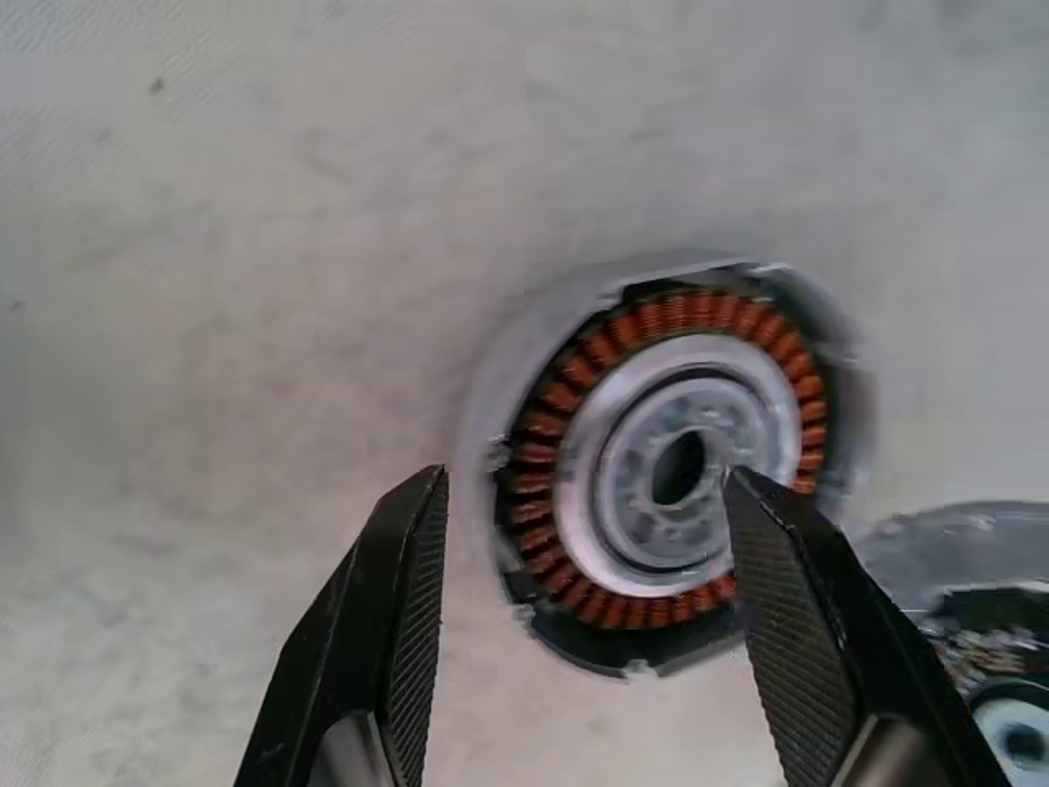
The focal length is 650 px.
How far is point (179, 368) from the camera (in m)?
0.114
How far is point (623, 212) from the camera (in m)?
0.137
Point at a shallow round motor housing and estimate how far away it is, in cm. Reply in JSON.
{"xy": [653, 373], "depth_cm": 12.5}
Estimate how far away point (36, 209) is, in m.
0.101
